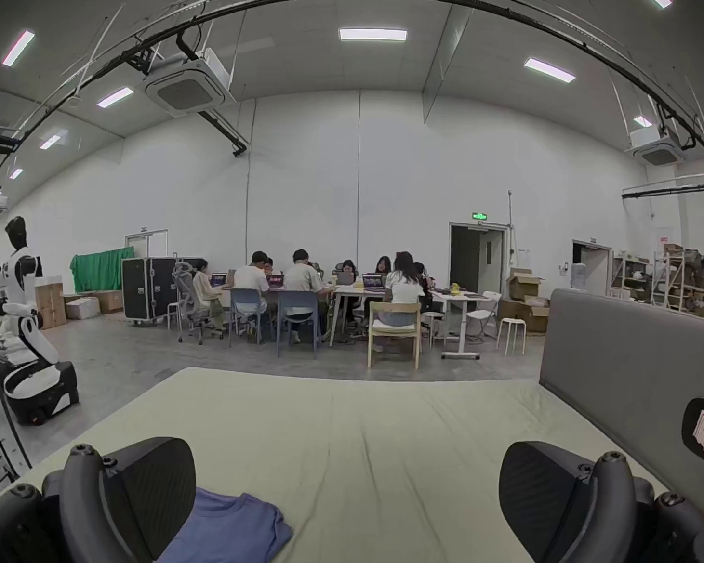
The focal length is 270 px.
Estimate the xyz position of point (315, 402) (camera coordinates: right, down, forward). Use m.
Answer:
(-0.154, 0.513, 1.076)

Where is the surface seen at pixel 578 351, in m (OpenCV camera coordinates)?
(1.008, 0.279, 0.911)

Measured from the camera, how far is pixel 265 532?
0.408 m

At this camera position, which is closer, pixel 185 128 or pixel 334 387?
pixel 334 387

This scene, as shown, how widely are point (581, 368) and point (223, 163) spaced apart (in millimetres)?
7408

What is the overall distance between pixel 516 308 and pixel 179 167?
887.6cm

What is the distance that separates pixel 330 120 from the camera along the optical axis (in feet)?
19.272

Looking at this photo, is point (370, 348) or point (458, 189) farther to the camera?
point (458, 189)

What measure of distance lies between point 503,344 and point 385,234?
341.5cm

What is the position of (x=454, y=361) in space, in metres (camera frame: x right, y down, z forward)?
(1.242, 0.943, 3.048)

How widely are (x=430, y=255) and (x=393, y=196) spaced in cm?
158.2

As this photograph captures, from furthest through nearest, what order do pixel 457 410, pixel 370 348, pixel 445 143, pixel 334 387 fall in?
1. pixel 445 143
2. pixel 370 348
3. pixel 334 387
4. pixel 457 410

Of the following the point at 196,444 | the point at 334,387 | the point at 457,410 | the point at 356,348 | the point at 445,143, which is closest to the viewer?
the point at 196,444

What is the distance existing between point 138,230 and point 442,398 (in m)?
8.399

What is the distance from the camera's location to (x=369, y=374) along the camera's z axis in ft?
8.808

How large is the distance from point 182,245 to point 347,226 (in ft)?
13.820

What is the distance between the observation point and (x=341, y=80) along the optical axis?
17.729 feet

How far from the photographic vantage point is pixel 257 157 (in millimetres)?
5968

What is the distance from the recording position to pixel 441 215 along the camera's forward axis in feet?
19.596

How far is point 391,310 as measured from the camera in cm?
276.9

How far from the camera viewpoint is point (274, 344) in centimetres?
361.5

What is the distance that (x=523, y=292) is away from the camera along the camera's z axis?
17.736 ft
